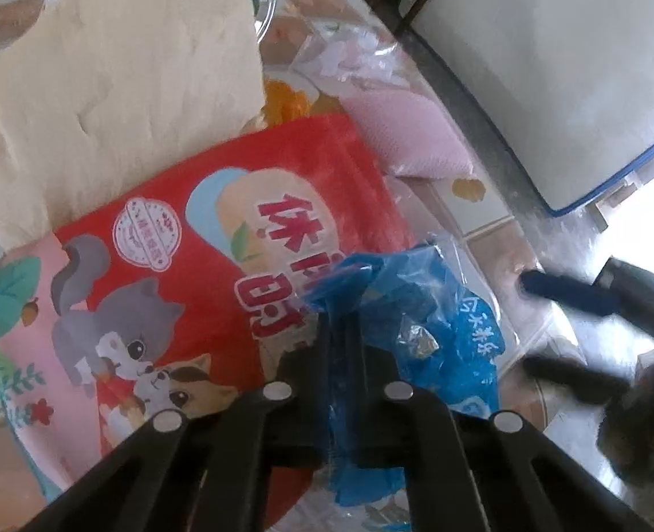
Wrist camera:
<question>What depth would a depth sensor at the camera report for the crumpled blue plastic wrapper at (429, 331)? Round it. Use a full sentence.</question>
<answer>Measured from the camera, the crumpled blue plastic wrapper at (429, 331) is 13 cm away.</answer>
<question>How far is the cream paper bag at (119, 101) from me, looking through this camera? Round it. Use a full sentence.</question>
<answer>From where the picture was taken, the cream paper bag at (119, 101) is about 11 cm away.</answer>
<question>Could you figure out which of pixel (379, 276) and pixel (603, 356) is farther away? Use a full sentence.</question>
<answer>Out of pixel (379, 276) and pixel (603, 356), the one further from the camera is pixel (603, 356).</answer>
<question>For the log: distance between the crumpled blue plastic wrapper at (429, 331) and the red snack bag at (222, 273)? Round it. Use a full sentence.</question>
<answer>The real-world distance between the crumpled blue plastic wrapper at (429, 331) and the red snack bag at (222, 273) is approximately 8 cm.</answer>
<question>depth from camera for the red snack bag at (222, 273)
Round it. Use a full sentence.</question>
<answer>Looking through the camera, the red snack bag at (222, 273) is about 12 cm away.</answer>
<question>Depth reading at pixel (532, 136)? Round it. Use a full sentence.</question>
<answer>Pixel (532, 136) has a depth from the camera of 129 cm.</answer>
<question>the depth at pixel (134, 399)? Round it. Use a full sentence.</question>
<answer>Looking through the camera, pixel (134, 399) is about 10 cm away.</answer>
